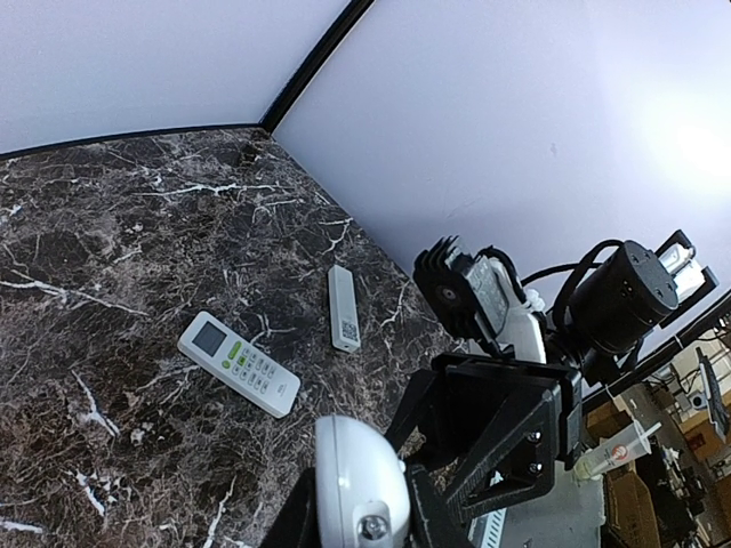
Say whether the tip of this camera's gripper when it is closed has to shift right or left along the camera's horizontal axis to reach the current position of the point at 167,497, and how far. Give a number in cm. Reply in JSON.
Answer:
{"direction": "left", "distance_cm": 16.2}

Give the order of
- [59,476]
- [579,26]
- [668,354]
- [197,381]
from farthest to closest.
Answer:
[668,354] → [579,26] → [197,381] → [59,476]

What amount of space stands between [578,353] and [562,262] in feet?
1.893

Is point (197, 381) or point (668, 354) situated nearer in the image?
point (197, 381)

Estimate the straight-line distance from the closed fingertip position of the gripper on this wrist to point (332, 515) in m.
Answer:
0.031

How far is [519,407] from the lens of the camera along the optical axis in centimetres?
17.2

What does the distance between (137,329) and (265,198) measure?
359 millimetres

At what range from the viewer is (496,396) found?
0.200 m

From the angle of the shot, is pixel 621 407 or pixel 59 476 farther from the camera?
pixel 621 407

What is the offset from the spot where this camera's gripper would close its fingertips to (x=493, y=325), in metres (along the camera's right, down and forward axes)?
(0.067, -0.029, 0.096)

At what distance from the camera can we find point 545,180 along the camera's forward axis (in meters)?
0.702

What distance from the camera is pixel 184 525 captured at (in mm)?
261

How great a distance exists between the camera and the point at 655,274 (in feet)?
0.672

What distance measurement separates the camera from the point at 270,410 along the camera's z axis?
0.390m

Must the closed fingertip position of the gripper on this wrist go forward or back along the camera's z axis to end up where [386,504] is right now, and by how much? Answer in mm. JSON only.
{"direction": "back", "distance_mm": 28}

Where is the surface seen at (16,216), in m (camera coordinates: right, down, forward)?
(-0.370, -0.065, 0.313)

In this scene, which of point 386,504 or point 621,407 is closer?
point 386,504

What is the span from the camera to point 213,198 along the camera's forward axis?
56.0 cm

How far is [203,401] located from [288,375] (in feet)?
0.341

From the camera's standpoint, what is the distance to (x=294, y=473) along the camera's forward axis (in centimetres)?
36.5

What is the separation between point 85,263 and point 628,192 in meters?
0.889

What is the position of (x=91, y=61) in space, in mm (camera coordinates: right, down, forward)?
(-342, -278, 374)

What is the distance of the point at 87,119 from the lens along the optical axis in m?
0.446

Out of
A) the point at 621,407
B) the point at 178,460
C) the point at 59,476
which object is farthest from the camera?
the point at 621,407

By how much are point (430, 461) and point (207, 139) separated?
643 mm

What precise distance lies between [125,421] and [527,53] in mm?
849

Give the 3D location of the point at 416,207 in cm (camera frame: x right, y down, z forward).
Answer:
(13.0, -14.7, 83.0)
